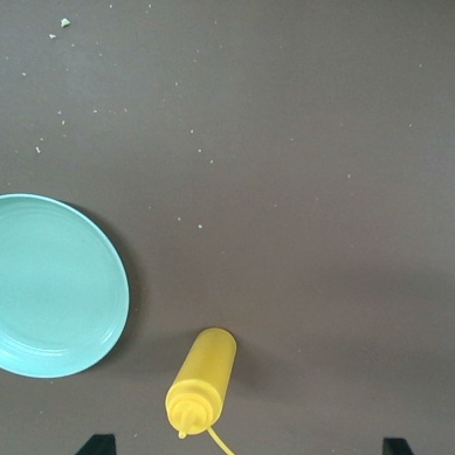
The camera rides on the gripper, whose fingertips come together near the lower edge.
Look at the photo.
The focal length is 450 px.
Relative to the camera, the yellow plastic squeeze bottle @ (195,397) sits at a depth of 0.366 m.
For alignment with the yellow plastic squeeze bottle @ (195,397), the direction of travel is left.
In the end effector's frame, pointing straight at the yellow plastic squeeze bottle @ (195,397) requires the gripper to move down.
